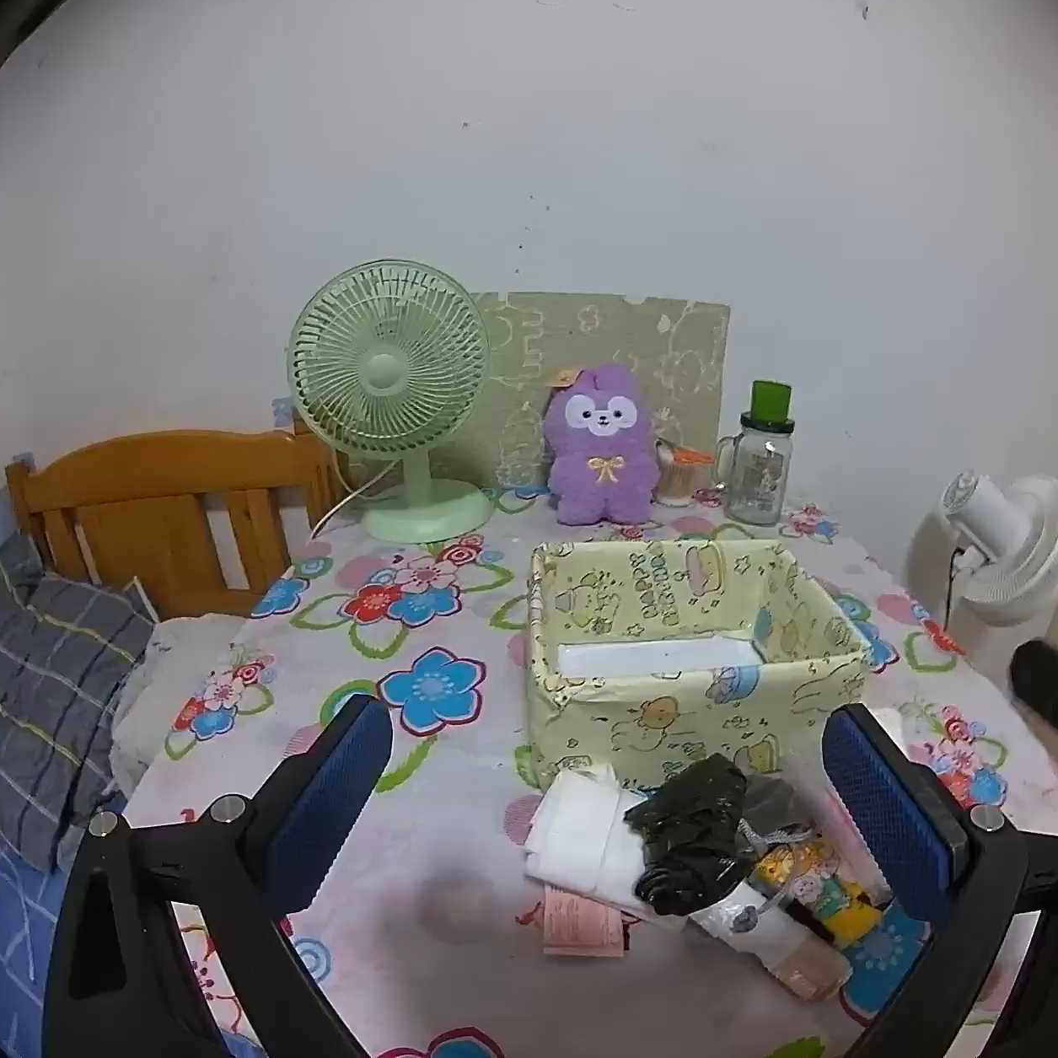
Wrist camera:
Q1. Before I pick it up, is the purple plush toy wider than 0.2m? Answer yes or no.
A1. no

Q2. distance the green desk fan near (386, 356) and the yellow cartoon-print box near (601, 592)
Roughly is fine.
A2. approx. 0.31m

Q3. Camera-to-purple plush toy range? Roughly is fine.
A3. approx. 0.64m

